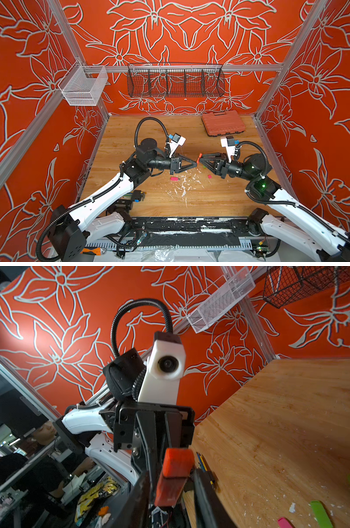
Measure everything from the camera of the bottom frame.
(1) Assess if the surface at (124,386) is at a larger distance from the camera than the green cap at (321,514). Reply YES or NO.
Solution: NO
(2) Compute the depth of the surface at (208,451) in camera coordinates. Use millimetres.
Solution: Approx. 579 millimetres
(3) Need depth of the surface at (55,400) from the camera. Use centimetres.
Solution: Approx. 66.2 centimetres
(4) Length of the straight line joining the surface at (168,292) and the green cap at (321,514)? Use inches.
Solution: Approx. 31.8 inches
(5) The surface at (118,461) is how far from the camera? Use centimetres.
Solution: Approx. 46.1 centimetres
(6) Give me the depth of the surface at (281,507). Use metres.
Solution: Approx. 0.324 metres
